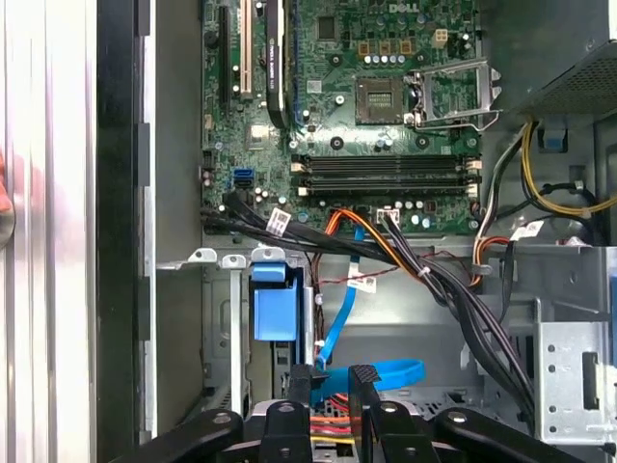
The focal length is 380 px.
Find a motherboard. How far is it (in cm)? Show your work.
Location: (386, 116)
Edges: (203, 117), (439, 117)
Size in pixels = 439 - 203 = 236 px
True size ~ 20.6 cm
Depth = focal length * true size / size in pixels = 380 * 20.6 / 236 = 33.2 cm
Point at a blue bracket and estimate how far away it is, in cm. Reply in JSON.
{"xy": [272, 304], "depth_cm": 19.7}
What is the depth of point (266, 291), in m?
0.198
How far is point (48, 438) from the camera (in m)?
0.362
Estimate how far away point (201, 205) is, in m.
0.333
